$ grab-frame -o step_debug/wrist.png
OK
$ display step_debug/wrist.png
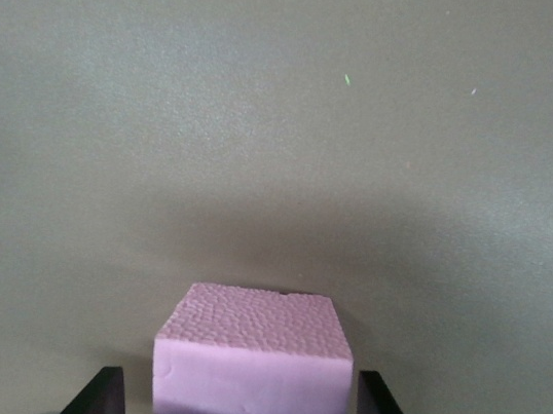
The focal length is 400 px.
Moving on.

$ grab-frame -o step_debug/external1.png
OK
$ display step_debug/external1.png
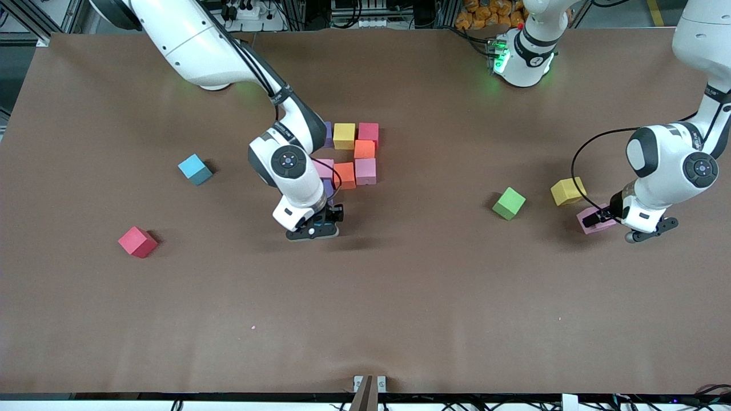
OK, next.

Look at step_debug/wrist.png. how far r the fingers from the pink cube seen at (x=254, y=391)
45 mm
